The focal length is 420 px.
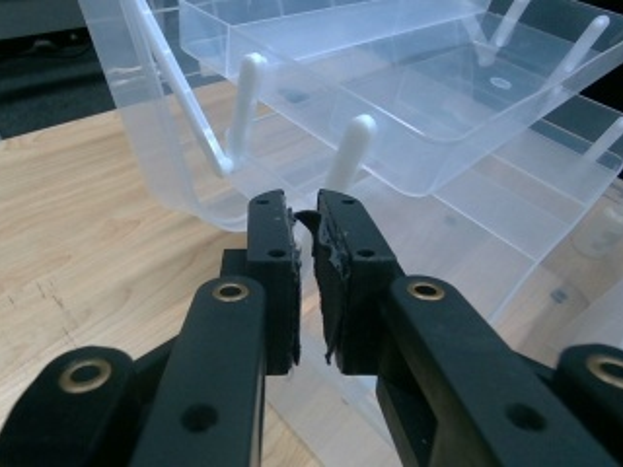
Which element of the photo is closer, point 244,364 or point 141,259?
point 244,364

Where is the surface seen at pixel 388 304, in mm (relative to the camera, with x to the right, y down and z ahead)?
(14, 13, 79)

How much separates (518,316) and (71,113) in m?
1.679

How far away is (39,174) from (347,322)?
1.355ft

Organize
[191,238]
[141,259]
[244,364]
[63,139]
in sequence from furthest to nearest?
1. [63,139]
2. [191,238]
3. [141,259]
4. [244,364]

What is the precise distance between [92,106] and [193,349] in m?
1.834

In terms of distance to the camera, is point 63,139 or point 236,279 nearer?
point 236,279

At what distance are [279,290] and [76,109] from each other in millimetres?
1797

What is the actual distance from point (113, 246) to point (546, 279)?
40.4 cm

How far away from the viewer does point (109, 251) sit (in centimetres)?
34.1

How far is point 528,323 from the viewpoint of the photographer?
38.5 cm

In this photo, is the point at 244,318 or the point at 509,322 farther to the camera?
the point at 509,322

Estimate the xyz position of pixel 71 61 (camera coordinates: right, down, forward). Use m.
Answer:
(-1.087, -0.781, 1.794)

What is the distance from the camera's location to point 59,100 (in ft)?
5.170

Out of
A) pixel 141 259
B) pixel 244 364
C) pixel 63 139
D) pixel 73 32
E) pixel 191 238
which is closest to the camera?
pixel 244 364

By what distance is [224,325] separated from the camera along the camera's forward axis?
0.066 m

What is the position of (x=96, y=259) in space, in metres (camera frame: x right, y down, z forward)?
(-0.178, 0.022, 0.332)

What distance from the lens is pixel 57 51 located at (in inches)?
72.13

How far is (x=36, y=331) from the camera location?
27.9cm

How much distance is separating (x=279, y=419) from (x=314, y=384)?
1.42 inches

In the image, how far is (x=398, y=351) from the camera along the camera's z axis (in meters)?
0.077

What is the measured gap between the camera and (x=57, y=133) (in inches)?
17.15

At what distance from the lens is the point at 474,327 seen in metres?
0.069
